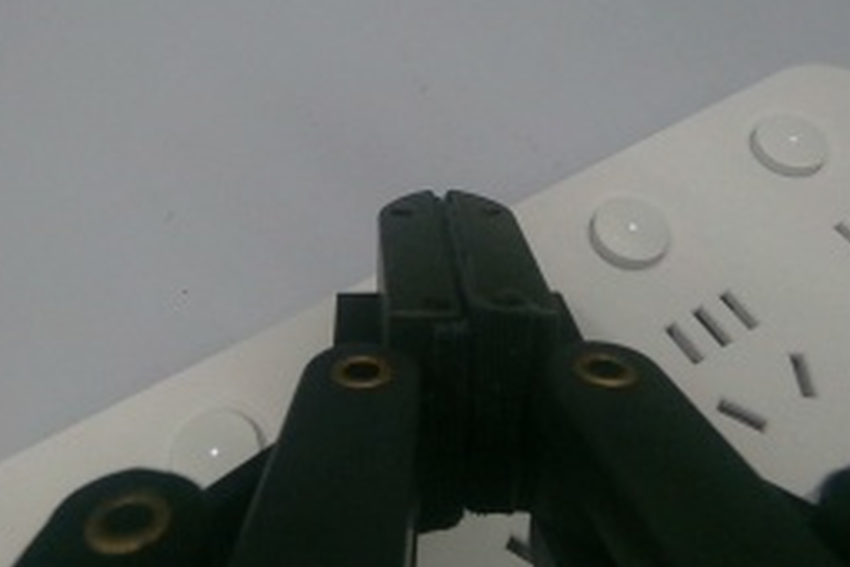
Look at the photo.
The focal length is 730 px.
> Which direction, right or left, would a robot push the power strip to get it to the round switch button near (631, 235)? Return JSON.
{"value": "left"}
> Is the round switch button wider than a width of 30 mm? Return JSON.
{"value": false}
